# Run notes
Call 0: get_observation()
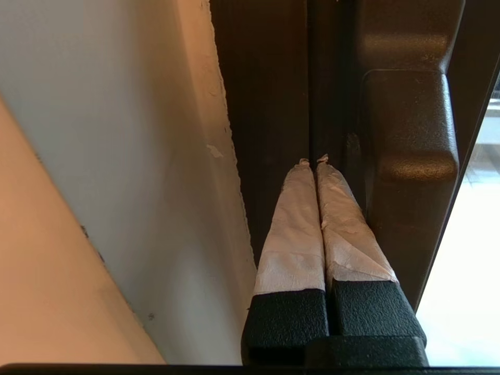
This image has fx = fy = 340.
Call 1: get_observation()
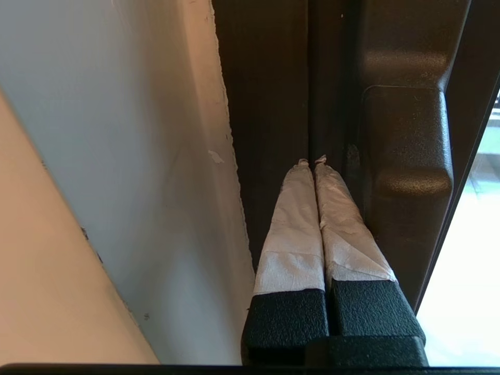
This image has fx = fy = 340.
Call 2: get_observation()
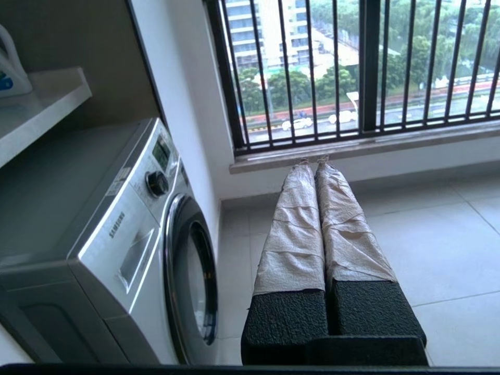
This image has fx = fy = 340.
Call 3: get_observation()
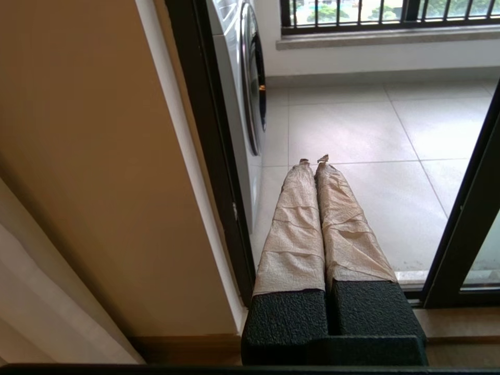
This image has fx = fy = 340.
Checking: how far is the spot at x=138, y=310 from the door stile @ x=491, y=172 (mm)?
Around 820 mm, point to point.
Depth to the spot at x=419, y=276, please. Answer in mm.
Around 1030 mm.
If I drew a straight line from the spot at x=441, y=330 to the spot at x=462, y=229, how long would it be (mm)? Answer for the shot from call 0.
Close to 506 mm.
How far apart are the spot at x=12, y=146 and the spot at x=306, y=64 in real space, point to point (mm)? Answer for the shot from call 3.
Roughly 1880 mm in a straight line.
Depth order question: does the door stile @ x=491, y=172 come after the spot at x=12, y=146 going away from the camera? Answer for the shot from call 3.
Yes.
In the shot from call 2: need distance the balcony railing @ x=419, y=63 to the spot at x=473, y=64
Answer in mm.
Around 326 mm.
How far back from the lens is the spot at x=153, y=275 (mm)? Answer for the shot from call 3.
Roughly 719 mm from the viewpoint.
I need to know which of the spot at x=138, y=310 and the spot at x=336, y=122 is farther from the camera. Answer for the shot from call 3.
I'd go with the spot at x=336, y=122.
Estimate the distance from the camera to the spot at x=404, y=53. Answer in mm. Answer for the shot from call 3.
The spot at x=404, y=53 sits about 1998 mm away.
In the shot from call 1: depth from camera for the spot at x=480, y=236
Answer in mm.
It's 1380 mm away.
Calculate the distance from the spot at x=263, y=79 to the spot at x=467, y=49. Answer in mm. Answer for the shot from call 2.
About 1129 mm, straight-line.
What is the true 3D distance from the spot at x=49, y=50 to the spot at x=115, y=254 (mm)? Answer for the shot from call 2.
approx 742 mm
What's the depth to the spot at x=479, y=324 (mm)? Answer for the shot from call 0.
Close to 1091 mm.
